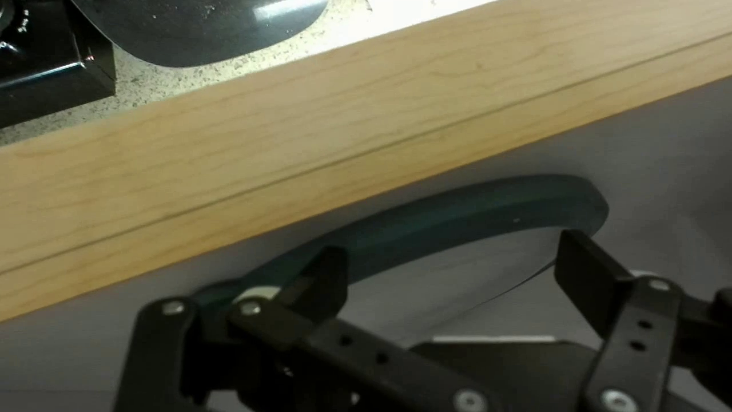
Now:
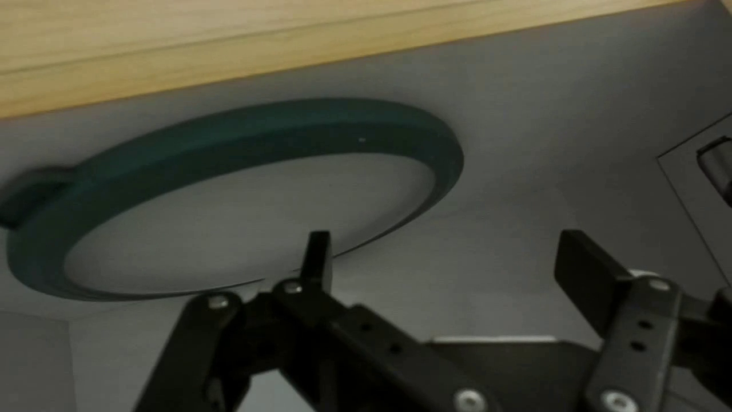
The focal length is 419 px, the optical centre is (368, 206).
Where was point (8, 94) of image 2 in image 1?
[200, 231]
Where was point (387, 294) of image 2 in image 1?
hidden
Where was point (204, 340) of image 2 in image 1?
on the gripper
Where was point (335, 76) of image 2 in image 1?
[489, 167]
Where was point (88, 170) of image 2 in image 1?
[257, 281]
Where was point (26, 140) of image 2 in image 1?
[212, 267]
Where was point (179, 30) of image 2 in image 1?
[337, 145]
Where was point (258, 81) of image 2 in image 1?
[416, 185]
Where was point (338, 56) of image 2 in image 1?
[495, 149]
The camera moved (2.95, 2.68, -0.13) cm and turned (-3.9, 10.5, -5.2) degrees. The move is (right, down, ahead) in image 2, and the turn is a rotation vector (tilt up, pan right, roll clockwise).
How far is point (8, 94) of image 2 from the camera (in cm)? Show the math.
Same point in image 1: (200, 231)
Lens distortion: small
Corrected for the turn = (200, 231) rotated by (3.9, -10.5, 5.2) degrees = (102, 183)
Shift in x = 102 - 8 = 94 px
Pixels from centre = 102 - 368 = -266 px
Depth = (focal length * move right - pixels from centre * move ahead) / shift = (419 * 2.95 - (-266) * (-0.13)) / 94 = (1236.05 - 34.58) / 94 = 1201.47 / 94 = 12.8 cm
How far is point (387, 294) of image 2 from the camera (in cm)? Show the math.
Same point in image 1: hidden, so can't triangulate
Estimated depth: about 40.0 cm
